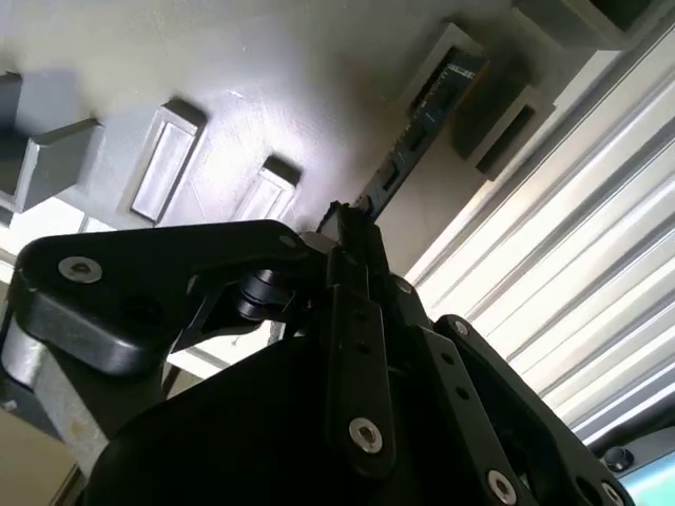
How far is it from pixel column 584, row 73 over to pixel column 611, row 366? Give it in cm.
17.6 cm
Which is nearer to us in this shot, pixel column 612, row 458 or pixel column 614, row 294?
pixel column 614, row 294
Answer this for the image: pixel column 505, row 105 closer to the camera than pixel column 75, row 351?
no
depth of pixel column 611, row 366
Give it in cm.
25.1 cm
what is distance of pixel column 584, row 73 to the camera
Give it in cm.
17.3 cm
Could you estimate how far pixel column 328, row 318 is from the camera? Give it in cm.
8.7 cm
